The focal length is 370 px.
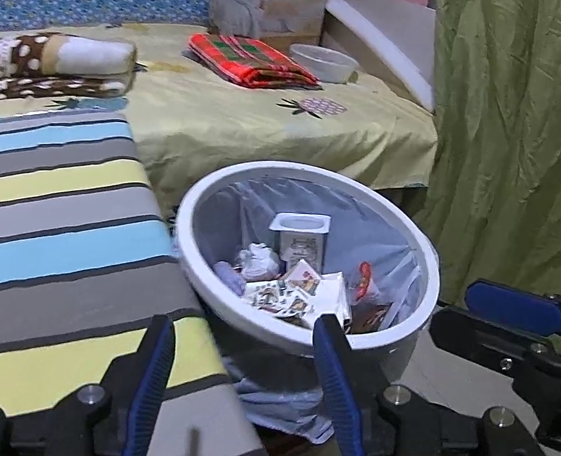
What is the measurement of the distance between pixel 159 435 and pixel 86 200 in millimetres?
217

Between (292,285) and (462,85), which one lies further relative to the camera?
(462,85)

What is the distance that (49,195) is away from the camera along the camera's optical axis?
28.5 cm

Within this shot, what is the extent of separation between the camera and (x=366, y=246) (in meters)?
0.406

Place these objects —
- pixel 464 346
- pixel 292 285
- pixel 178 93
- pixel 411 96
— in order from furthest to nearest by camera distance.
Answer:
pixel 411 96 → pixel 178 93 → pixel 292 285 → pixel 464 346

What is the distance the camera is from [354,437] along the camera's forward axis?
0.230ft

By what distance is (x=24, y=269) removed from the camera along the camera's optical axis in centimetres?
21.8

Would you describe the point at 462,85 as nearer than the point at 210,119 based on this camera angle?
No

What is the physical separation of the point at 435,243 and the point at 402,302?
76.8cm

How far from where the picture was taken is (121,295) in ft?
0.749

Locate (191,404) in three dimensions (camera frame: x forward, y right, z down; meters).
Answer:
(0.184, -0.048, 0.098)

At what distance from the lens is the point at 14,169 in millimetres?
301

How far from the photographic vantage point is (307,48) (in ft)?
3.919

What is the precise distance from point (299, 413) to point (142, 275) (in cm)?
16.2

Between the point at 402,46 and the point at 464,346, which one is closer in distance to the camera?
the point at 464,346

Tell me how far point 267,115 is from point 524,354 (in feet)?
2.290

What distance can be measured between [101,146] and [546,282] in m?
1.128

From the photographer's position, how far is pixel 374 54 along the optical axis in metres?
1.151

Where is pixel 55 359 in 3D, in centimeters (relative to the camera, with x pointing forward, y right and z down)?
(17.7, -13.0, 7.8)

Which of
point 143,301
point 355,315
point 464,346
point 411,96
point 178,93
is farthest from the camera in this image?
point 411,96

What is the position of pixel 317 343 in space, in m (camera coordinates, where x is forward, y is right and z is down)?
(0.110, 0.012, 0.036)

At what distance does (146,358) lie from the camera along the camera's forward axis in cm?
8.9

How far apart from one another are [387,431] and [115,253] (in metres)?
0.238
